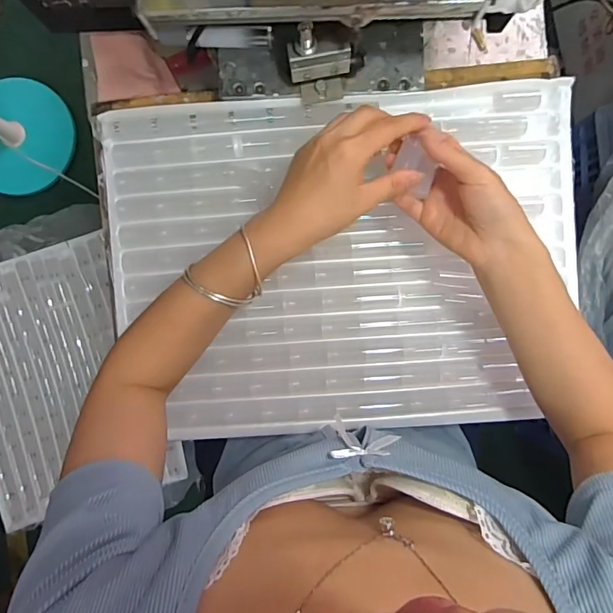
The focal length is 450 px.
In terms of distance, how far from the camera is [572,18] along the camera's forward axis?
980 millimetres

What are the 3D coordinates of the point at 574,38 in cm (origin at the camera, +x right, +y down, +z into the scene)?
(59.3, -59.3, 99.2)

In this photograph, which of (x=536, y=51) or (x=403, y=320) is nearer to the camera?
(x=403, y=320)

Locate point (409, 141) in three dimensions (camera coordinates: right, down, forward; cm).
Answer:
(8.5, -13.7, 37.2)

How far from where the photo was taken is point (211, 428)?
459mm

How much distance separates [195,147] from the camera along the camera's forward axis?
45.2cm

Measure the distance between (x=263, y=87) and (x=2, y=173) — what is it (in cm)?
92.8

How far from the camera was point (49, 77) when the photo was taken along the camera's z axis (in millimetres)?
1198

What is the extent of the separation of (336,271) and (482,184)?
0.549 feet

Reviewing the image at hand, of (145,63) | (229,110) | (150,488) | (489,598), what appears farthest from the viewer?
(145,63)

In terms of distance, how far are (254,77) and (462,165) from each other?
0.751 feet

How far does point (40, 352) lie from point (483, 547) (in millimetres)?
808

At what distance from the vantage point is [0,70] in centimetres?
113.1

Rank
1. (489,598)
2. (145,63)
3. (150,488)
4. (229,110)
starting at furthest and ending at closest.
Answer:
1. (145,63)
2. (229,110)
3. (150,488)
4. (489,598)

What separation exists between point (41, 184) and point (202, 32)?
84.0 centimetres

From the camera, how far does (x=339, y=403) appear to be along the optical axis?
455mm

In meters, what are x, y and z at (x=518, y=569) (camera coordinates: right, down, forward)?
(0.103, 0.128, 0.221)

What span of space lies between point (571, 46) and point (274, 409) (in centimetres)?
108.3

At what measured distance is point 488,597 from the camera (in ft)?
0.669

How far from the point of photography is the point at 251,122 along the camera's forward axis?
1.458 feet

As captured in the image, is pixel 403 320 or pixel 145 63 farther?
pixel 145 63

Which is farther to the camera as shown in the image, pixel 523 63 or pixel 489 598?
pixel 523 63

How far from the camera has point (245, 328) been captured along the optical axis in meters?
0.454
